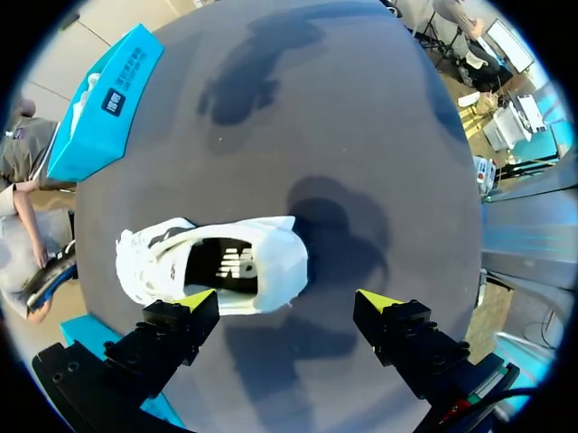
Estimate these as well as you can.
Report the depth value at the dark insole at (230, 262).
185mm or so.
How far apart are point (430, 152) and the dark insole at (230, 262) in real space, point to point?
They're about 295mm apart.
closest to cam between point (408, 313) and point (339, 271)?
Point (408, 313) is closest.
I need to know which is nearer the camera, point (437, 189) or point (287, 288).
It looks like point (287, 288) is nearer.
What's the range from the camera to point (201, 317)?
78mm, roughly.
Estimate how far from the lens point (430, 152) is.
Around 201mm.
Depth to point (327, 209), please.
217mm, roughly.
